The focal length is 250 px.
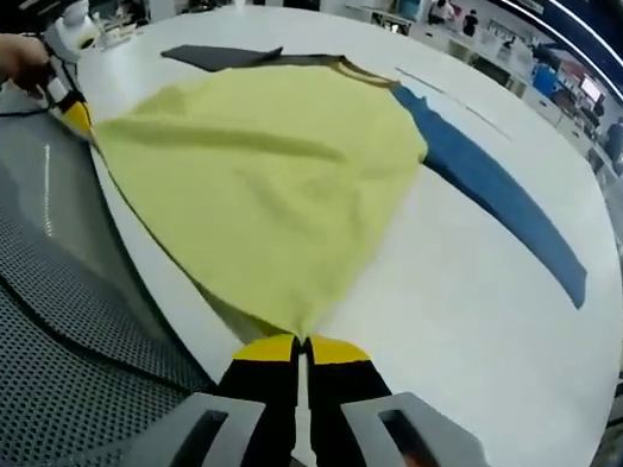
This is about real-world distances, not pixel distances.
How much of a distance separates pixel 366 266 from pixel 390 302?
0.101 ft

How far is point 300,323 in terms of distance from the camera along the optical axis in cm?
14.4

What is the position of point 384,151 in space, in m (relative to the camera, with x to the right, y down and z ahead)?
(0.076, -0.085, 0.245)

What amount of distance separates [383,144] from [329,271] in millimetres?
162

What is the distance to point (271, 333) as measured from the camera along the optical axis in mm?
143

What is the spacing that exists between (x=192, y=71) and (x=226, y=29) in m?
0.448

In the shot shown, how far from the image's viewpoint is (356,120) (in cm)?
27.7

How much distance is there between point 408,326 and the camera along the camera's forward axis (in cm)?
15.3

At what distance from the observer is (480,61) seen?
1.899 m

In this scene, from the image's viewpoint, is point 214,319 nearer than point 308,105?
Yes

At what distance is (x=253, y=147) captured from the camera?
23.2 cm

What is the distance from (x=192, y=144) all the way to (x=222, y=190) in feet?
0.273

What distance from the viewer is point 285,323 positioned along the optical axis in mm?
144

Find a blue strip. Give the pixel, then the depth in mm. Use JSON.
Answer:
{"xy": [498, 196], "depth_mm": 239}

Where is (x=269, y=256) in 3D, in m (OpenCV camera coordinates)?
(-0.029, 0.015, 0.170)

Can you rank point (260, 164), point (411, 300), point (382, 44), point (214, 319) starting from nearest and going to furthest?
point (214, 319) → point (411, 300) → point (260, 164) → point (382, 44)

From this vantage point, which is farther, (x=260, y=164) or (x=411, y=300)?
(x=260, y=164)

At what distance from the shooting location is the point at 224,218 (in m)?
0.184

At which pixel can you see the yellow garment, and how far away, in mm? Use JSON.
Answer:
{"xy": [272, 177], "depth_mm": 211}
